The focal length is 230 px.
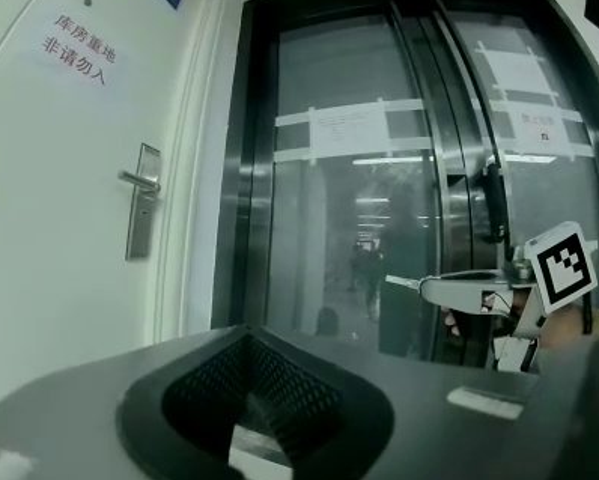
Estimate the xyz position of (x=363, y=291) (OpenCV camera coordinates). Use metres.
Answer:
(0.236, 0.188, 0.842)

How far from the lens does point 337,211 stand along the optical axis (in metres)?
0.884

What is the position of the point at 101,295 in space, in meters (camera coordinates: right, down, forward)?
(-0.469, 0.152, 0.416)

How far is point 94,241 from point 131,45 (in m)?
0.568

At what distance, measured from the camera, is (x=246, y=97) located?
87.2 centimetres

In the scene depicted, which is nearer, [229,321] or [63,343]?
[63,343]

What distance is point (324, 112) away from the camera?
36.14 inches

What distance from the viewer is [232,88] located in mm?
882

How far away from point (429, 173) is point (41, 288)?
3.868ft

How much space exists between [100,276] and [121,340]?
19.7 centimetres

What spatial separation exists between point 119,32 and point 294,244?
0.938m

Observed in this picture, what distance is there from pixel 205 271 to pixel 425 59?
4.192 ft

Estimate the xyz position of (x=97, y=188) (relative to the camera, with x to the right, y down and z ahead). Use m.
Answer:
(-0.468, -0.113, 0.386)

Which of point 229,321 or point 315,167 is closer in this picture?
point 229,321

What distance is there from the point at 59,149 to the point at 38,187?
0.312ft

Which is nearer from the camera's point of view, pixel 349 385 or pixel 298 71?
pixel 349 385

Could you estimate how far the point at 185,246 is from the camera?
2.119ft

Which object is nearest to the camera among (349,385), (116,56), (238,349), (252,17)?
(349,385)

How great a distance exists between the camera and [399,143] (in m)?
0.832

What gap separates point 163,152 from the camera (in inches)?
22.60

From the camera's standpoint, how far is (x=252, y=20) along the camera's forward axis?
90.1 centimetres

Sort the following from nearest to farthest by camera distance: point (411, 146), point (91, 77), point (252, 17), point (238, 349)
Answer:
point (238, 349)
point (91, 77)
point (411, 146)
point (252, 17)

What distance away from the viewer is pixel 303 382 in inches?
2.96
